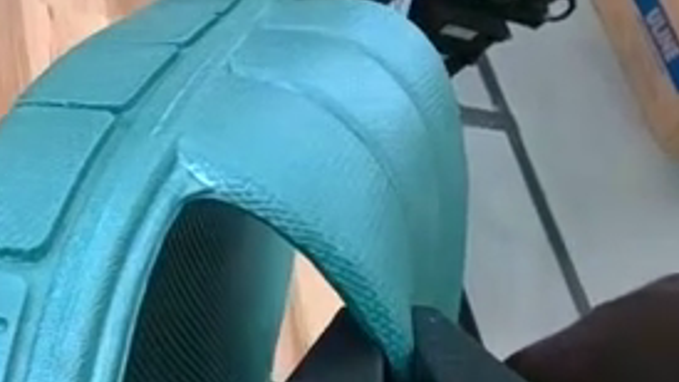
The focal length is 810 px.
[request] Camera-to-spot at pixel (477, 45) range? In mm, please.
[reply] 863 millimetres.
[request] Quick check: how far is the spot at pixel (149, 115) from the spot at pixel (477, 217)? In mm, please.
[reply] Just about 2177 millimetres.
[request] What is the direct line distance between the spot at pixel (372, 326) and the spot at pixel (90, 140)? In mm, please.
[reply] It comes to 38 millimetres.
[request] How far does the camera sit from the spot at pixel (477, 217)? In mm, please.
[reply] Around 2230 millimetres.
